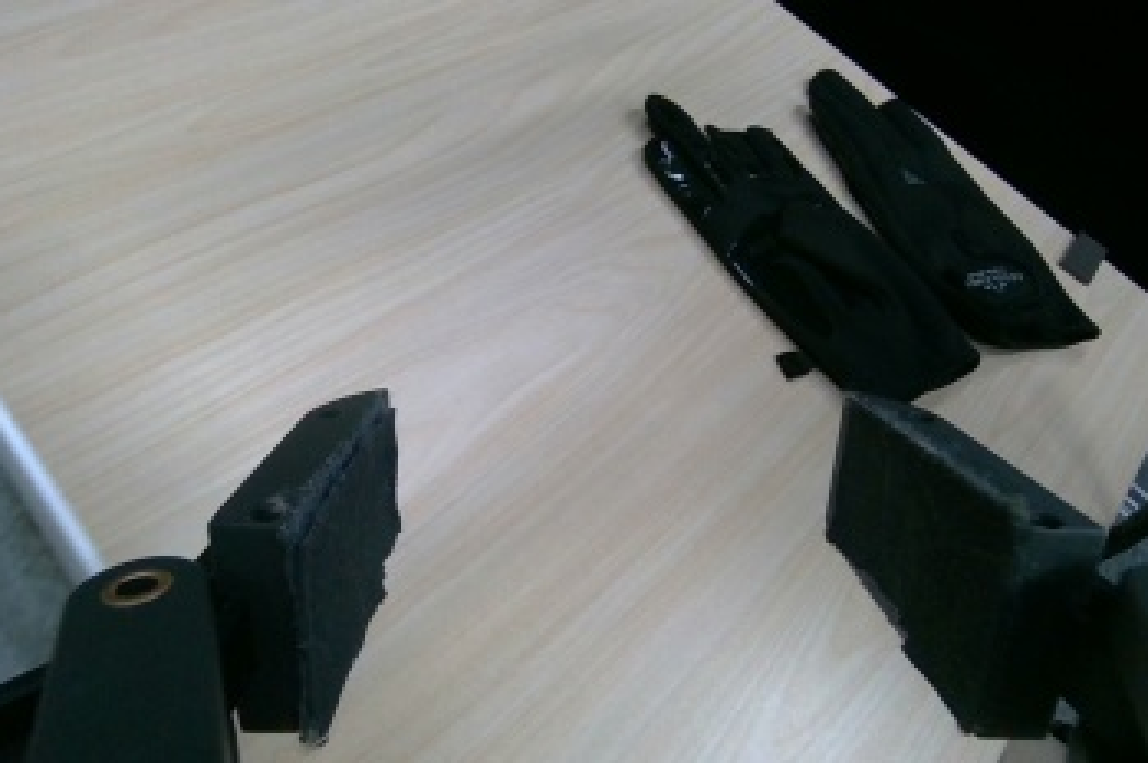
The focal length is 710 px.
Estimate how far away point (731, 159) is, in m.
0.384
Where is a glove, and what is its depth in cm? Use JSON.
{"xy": [939, 218], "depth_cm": 40.3}
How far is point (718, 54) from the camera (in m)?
0.460
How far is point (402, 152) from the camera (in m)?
0.345
